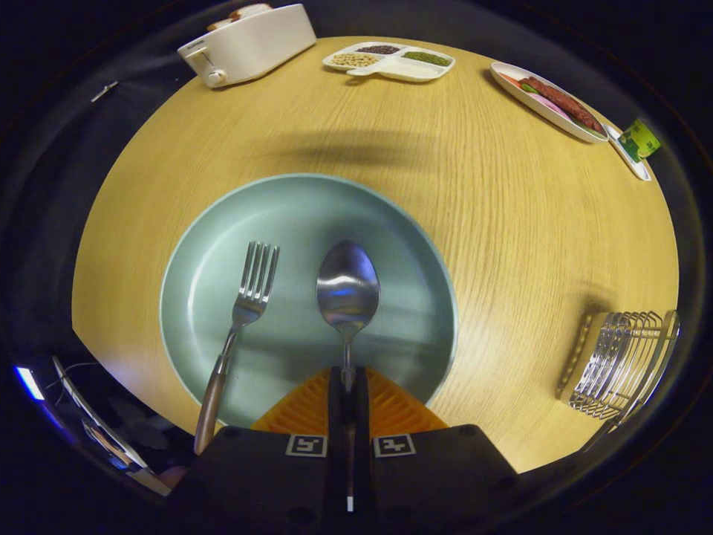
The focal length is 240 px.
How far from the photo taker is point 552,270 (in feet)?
0.485

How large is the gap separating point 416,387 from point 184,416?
23.1cm

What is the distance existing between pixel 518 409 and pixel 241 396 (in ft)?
0.735

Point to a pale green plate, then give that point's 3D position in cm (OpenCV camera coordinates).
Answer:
[391,223], at (2.2, -3.2, 14.9)

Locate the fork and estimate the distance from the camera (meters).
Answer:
[246,308], 0.159 meters

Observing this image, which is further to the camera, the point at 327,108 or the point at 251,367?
the point at 327,108

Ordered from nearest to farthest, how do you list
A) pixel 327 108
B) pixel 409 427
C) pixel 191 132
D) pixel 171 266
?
1. pixel 409 427
2. pixel 171 266
3. pixel 327 108
4. pixel 191 132

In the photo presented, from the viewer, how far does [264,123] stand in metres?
0.204

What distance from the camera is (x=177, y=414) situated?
0.154 metres

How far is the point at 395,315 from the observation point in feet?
0.490

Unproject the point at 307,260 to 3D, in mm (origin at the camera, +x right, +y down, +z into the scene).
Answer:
(-34, -6, 163)

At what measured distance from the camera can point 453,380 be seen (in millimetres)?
142

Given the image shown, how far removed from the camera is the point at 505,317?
0.147 metres

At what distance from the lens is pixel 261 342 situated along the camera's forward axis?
0.156 meters

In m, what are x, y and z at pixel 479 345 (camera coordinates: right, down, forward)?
(0.086, 0.061, 0.145)

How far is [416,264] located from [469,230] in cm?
5.5

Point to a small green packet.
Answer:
(639,140)

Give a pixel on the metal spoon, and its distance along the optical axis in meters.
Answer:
(347, 290), 0.145 meters

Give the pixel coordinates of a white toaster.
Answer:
(246, 45)

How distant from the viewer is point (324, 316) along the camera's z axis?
0.145 m

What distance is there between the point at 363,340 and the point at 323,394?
0.055 meters

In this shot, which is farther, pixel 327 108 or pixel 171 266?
pixel 327 108

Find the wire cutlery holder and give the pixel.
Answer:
(621, 363)
